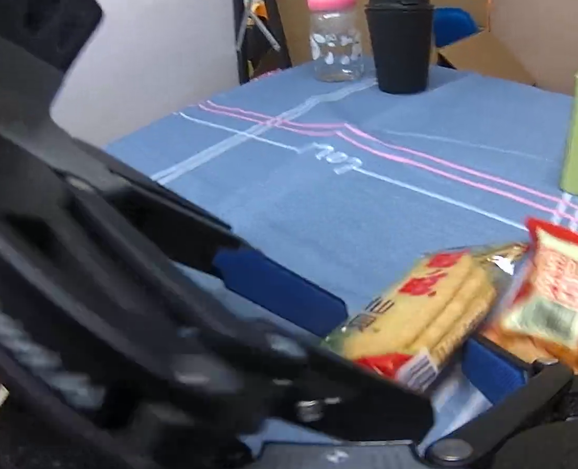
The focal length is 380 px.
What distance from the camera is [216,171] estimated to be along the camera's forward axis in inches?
13.40

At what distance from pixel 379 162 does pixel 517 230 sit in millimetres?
127

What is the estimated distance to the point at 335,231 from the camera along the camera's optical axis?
0.243 meters

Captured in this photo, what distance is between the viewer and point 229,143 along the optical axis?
0.388m

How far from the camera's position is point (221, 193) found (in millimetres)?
304

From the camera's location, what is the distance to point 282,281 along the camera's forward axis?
154 millimetres

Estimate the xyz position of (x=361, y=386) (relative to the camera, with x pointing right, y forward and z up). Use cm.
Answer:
(1.6, 8.4, -3.5)

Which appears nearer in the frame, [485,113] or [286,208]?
[286,208]

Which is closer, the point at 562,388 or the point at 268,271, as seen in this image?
the point at 562,388

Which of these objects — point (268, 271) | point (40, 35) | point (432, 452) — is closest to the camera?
point (432, 452)

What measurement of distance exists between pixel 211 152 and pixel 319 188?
0.466 ft

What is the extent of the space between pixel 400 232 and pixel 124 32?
2.046 ft

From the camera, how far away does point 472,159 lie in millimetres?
289

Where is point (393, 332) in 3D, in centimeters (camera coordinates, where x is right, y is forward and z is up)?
(3.7, 13.3, -3.5)

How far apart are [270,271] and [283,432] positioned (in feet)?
0.214

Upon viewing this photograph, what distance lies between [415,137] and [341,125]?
7.6 cm

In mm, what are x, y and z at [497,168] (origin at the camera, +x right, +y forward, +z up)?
(163, 273, 53)

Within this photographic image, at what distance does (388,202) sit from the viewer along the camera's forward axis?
258 millimetres

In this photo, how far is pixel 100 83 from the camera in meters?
0.604

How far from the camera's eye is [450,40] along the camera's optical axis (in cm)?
74.4

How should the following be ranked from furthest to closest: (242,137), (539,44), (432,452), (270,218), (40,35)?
(539,44), (242,137), (270,218), (40,35), (432,452)

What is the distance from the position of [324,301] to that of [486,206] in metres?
0.149

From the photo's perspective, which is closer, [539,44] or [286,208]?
[286,208]
